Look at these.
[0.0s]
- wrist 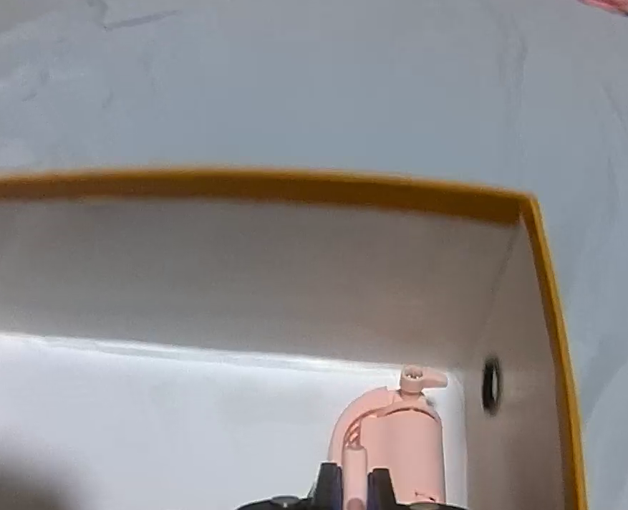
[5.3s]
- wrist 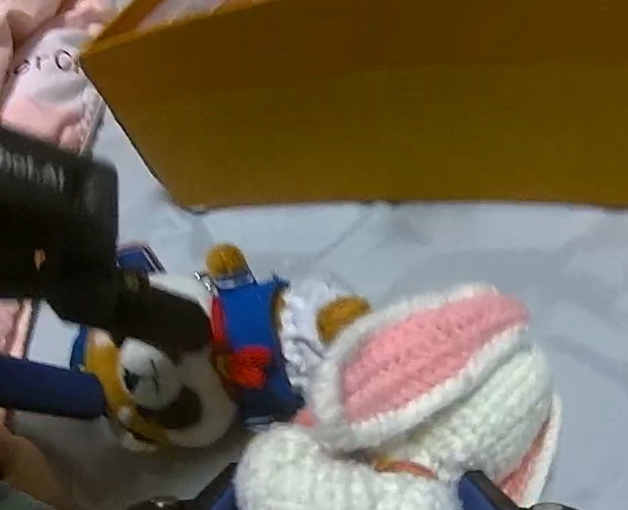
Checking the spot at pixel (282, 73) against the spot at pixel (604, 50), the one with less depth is the spot at pixel (604, 50).
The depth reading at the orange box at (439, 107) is 21.0 cm.
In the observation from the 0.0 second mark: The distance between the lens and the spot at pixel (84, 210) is 18.2 cm.
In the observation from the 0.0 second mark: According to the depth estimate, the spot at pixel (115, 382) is 24.3 cm from the camera.
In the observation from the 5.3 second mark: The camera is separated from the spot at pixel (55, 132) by 35.0 cm.
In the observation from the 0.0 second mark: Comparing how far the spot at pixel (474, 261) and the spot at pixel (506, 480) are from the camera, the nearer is the spot at pixel (506, 480).
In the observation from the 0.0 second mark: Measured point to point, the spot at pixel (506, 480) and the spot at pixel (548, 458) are 3.9 cm apart.
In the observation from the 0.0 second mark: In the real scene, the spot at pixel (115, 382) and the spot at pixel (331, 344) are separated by 10.6 cm, point to point.
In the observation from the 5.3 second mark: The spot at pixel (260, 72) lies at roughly 21.7 cm from the camera.
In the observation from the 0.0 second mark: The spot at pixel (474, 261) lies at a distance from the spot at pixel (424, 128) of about 23.1 cm.
